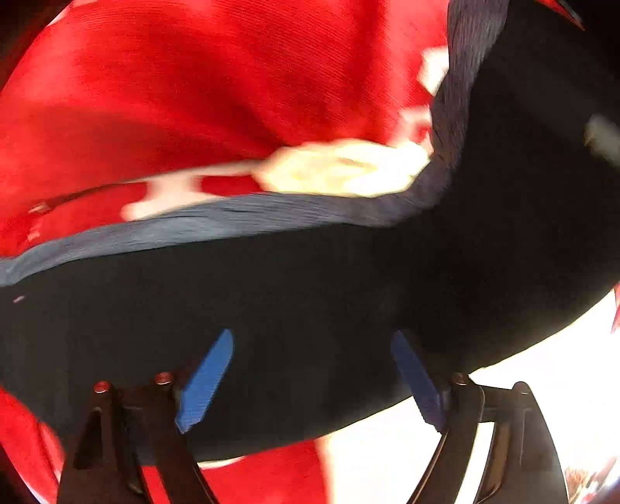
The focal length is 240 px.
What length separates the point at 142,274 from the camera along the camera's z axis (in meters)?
0.14

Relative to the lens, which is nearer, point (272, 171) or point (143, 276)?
point (143, 276)

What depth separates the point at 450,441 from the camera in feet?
0.14

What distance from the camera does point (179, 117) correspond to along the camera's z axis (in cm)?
12.8

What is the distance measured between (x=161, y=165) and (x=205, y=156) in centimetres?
4.3

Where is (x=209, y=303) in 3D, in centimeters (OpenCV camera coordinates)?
(-5.9, 2.4, 13.1)

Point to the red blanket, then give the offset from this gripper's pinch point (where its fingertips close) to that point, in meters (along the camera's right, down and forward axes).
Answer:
(213,85), offset (-0.064, -0.153, -0.014)

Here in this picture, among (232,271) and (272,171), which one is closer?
(232,271)

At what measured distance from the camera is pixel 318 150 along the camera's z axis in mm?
190

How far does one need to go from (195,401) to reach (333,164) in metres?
0.19

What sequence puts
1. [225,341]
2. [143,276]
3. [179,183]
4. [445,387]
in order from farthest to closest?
[179,183] → [143,276] → [225,341] → [445,387]

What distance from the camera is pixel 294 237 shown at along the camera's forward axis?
154mm

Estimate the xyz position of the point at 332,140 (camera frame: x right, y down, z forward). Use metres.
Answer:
(0.019, -0.106, 0.188)

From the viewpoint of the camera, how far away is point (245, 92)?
5.00 inches

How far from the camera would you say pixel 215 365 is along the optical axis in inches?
3.63

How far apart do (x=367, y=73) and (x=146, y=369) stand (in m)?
0.24

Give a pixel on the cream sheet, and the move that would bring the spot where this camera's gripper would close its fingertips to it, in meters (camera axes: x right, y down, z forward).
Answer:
(341, 169), offset (0.028, -0.117, 0.066)

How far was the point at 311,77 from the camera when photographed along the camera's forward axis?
129 millimetres

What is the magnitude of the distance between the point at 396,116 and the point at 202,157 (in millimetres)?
169

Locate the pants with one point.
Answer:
(310,302)
